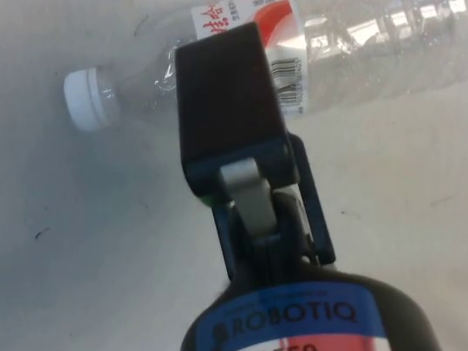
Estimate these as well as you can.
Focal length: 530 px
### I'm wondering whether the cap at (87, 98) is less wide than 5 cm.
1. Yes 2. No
1.

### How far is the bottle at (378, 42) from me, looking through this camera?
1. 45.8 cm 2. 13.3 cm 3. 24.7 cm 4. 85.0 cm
3.

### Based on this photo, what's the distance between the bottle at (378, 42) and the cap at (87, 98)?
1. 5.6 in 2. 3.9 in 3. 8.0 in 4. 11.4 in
1.

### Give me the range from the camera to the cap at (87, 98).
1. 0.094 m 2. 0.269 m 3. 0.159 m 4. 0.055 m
2.

